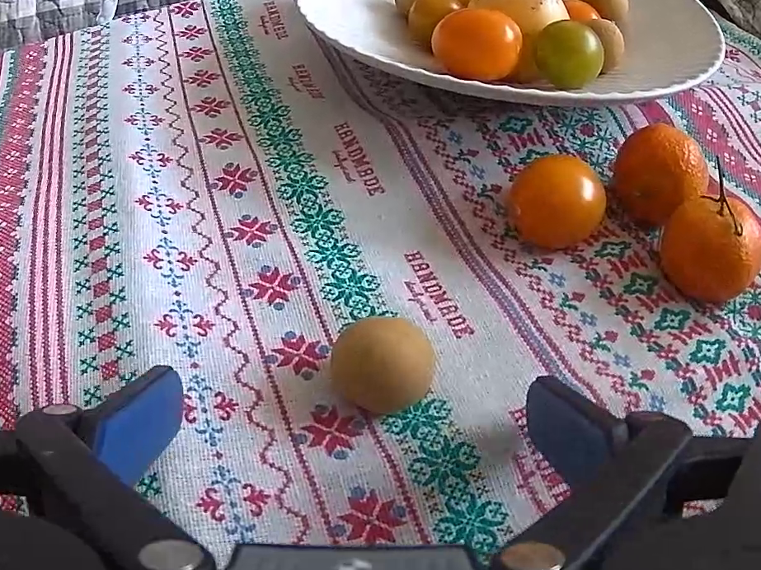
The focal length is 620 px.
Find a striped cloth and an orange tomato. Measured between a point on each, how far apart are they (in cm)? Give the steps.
Striped cloth: pixel (190, 189), depth: about 23.5 cm
Orange tomato: pixel (479, 44), depth: about 23.2 cm
Gap in the image plane: about 12.7 cm
Depth gap = 23.5 - 23.2 = 0.3 cm
Straight-line distance = sqrt(gap in the image plane^2 + depth gap^2) = sqrt(12.7^2 + 0.3^2) = 12.7 cm
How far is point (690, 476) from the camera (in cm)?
7.6
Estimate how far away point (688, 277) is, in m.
0.18
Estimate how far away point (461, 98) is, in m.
0.27
